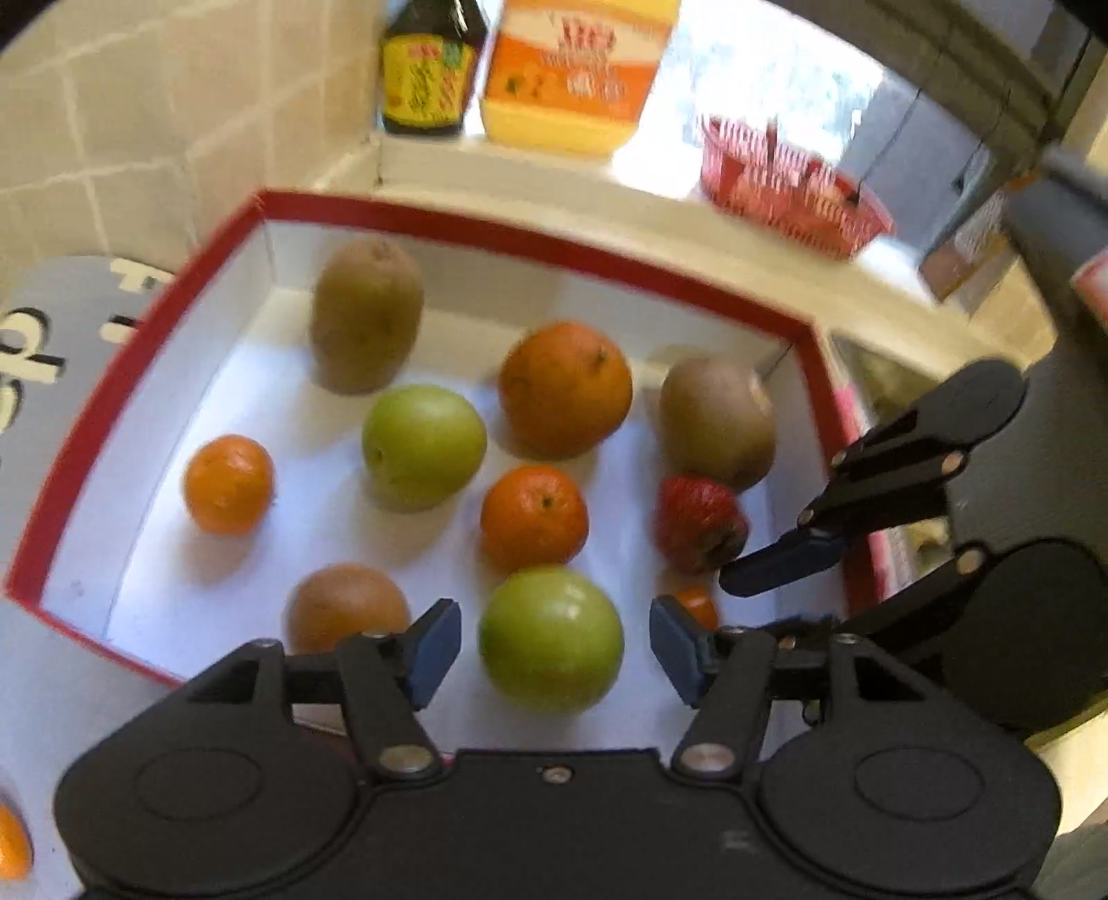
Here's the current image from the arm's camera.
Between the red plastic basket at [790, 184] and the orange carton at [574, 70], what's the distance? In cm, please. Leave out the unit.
20.8
